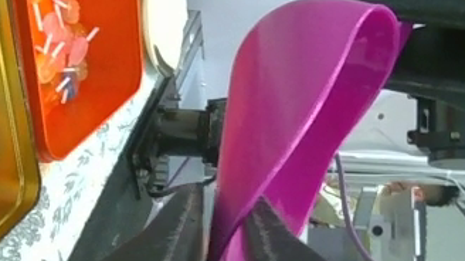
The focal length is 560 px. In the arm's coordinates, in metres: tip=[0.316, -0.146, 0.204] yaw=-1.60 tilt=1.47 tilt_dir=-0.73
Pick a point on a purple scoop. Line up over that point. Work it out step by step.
Purple scoop: at (314, 65)
Going straight down, the gripper lands: left of the image
Gap right in the image ≈ 0.003 m
Gap up in the image ≈ 0.035 m
Image right, in the arm's axes = (cos(yaw), sin(yaw)) = (cos(-1.60), sin(-1.60)) = (-0.029, -1.000)
Image up, in the arm's axes = (-sin(yaw), cos(yaw)) = (1.000, -0.029)
Move = gap right × image right + gap up × image up = 0.003 × (-0.029, -1.000) + 0.035 × (1.000, -0.029) = (0.035, -0.004) m
New position = tip + move = (0.316, -0.146) + (0.035, -0.004) = (0.351, -0.150) m
Length of the move = √(0.035² + (-0.004)²) = 0.035 m
Lined up already (within 0.02 m)? 0.035 ≥ 0.02, so no
